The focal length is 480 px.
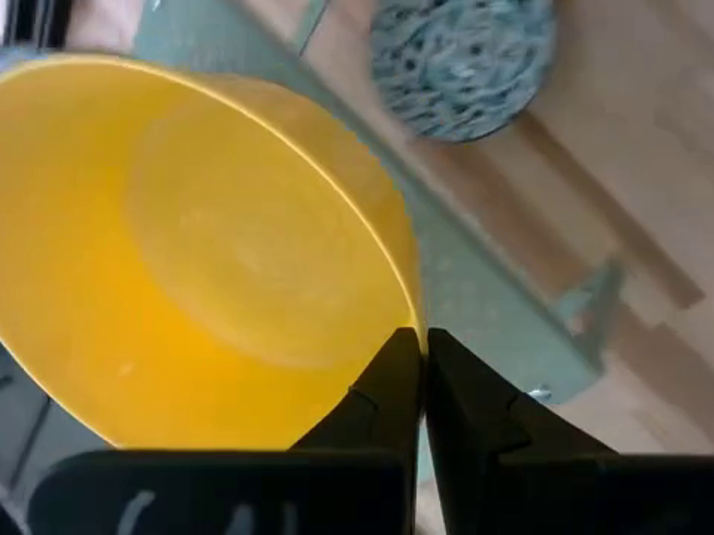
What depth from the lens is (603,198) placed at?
32.5 centimetres

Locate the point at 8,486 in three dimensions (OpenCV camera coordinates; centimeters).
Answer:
(-215.5, 136.0, 306.7)

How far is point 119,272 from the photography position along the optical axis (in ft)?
0.509

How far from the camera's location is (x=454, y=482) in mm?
78

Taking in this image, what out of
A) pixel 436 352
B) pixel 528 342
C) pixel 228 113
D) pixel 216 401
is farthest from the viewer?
pixel 528 342

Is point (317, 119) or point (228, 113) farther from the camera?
point (228, 113)

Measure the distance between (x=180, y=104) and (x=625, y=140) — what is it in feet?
0.949

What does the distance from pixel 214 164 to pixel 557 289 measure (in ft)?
0.984

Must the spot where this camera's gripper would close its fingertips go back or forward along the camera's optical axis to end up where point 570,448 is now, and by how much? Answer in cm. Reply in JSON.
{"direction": "back", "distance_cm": 5.1}

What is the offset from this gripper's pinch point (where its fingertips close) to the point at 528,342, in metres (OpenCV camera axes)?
(0.065, 0.016, 0.115)

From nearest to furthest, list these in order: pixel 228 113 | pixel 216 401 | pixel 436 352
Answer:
1. pixel 436 352
2. pixel 228 113
3. pixel 216 401

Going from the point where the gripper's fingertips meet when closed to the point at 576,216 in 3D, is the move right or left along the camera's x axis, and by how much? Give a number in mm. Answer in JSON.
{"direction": "right", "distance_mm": 142}

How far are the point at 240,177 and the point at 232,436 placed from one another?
0.077 m

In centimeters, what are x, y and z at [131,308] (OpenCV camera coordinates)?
(-7.2, 1.3, 15.7)

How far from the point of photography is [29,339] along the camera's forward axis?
14.0 cm

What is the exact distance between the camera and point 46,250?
14.2 cm

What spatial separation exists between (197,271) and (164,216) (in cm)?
2.0

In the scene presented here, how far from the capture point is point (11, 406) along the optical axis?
8.876ft

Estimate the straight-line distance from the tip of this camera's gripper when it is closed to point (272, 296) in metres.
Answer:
0.066

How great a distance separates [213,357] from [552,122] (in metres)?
0.280

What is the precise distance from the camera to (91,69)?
104mm

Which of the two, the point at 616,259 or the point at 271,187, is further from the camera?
the point at 616,259

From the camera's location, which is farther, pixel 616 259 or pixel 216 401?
pixel 616 259

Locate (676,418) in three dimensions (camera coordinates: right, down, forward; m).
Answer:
(0.240, 0.114, 0.344)

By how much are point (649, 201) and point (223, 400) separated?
29.7 centimetres

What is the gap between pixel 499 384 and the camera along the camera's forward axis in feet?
0.252

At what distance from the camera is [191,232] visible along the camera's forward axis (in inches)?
6.08
